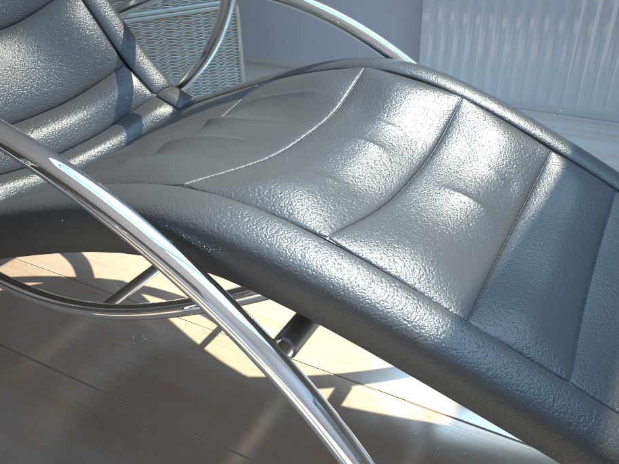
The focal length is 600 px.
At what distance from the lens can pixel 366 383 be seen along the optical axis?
46.8 inches

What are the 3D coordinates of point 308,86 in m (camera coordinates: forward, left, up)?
(1.13, 0.00, 0.27)

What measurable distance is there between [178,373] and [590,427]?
0.84m

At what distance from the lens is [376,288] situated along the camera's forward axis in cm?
64

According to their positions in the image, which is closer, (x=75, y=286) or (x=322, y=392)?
(x=322, y=392)

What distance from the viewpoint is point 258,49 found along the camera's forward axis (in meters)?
3.09

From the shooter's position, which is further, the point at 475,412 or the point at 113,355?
the point at 113,355

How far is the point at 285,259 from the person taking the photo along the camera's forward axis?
644mm

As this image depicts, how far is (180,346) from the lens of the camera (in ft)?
4.27

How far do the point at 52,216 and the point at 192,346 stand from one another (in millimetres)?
587

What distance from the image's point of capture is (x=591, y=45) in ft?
7.32

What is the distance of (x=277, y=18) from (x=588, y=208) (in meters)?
2.33

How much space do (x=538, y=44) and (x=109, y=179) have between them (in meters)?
1.99

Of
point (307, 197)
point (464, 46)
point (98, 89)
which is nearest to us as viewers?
point (307, 197)

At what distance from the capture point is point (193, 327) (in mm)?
1353

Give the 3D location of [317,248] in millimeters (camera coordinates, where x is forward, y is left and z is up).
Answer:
(664, -9, -19)

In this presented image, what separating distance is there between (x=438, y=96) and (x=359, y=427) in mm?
617

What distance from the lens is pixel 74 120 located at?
1.31 m

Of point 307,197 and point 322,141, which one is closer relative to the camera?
point 307,197

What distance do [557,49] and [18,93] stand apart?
6.27 ft

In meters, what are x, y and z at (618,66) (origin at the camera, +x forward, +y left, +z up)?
(2.22, -1.15, 0.61)

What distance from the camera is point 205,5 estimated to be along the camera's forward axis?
227 centimetres

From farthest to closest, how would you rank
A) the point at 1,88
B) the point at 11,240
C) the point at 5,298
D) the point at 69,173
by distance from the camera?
the point at 5,298
the point at 1,88
the point at 11,240
the point at 69,173
